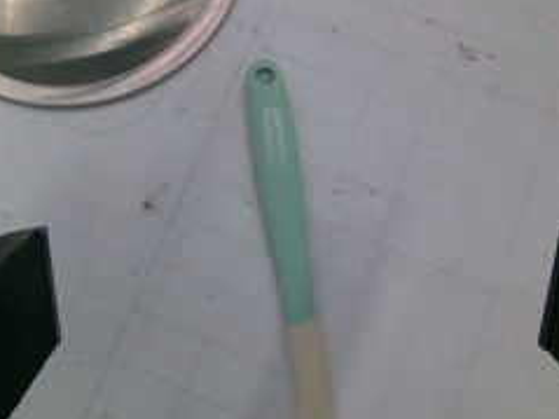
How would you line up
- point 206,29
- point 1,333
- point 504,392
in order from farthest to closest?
point 206,29 > point 504,392 > point 1,333

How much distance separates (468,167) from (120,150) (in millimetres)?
140

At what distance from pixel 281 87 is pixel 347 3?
0.049 metres

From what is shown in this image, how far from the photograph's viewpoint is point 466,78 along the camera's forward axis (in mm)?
215

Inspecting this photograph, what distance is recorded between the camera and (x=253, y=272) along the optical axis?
0.194 meters

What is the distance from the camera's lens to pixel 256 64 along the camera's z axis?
0.209 meters

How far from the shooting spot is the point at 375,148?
8.15 inches

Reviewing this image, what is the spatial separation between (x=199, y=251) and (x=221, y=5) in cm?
10.4

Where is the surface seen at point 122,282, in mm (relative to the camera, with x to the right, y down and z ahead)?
(-60, 28, 191)

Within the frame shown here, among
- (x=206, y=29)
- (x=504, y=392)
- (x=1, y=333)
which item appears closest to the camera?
(x=1, y=333)

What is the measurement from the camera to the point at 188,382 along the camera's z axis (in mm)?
184

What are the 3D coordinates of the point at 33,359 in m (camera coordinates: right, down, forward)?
(-0.044, 0.027, 0.087)

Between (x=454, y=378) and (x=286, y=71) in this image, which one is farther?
(x=286, y=71)

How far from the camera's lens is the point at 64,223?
19.5 cm

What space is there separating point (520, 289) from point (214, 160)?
0.420ft

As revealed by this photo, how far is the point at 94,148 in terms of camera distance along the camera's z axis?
0.202 m

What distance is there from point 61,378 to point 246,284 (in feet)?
0.252

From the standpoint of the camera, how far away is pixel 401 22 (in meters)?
0.220

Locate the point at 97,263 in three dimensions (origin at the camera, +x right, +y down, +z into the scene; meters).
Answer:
(-0.071, 0.021, 0.192)

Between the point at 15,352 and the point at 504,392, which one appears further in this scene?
the point at 504,392

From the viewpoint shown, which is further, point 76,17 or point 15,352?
point 76,17

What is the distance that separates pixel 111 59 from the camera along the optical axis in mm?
205
